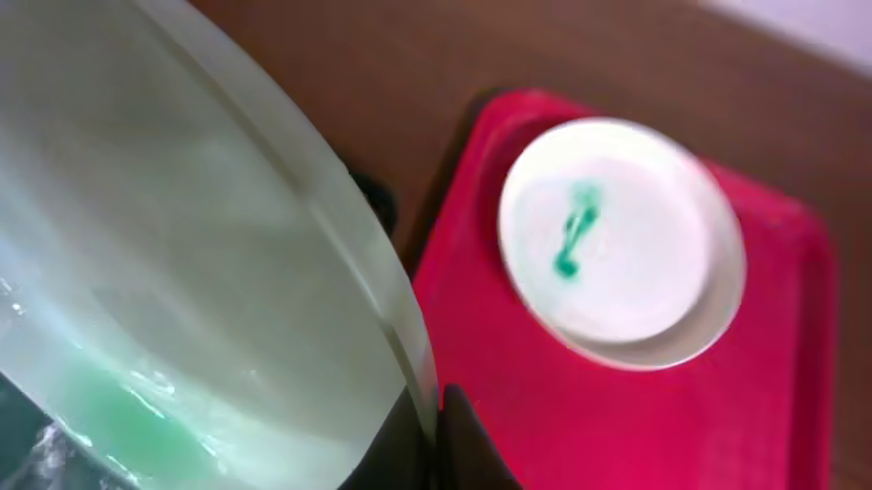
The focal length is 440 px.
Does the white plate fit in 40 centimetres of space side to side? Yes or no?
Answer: Yes.
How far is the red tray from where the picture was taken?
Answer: The range from the camera to the red tray is 30.1 centimetres.
